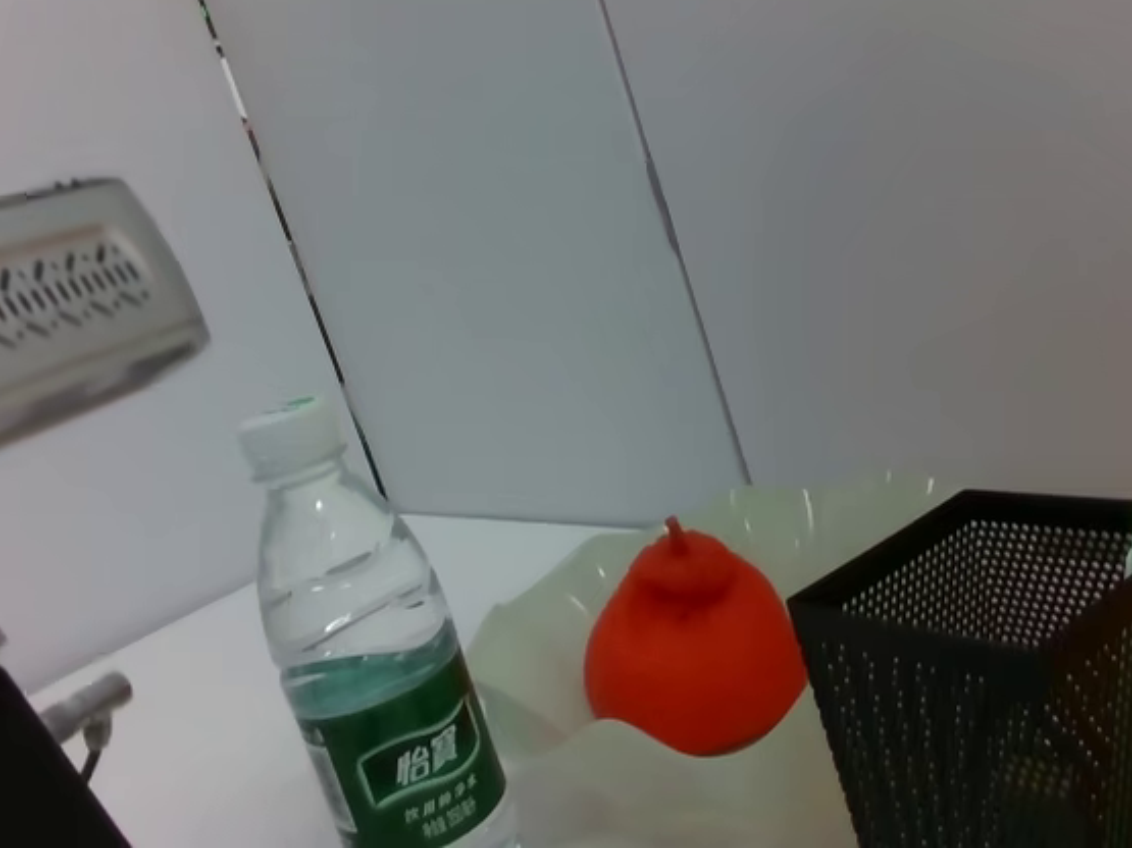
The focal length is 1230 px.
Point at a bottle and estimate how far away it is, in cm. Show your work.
Position in the image: (372, 667)
Opposite edges: (276, 669), (450, 609)
Apparent span = sqrt((450 - 276)^2 + (669 - 609)^2) = 184 px
Actual span: about 5.9 cm
Distance = focal length * actual span / apparent span = 1230 * 5.9 / 184 = 39.4 cm
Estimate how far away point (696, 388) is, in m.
0.68
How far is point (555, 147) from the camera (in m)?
0.69
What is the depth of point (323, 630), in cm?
39.6
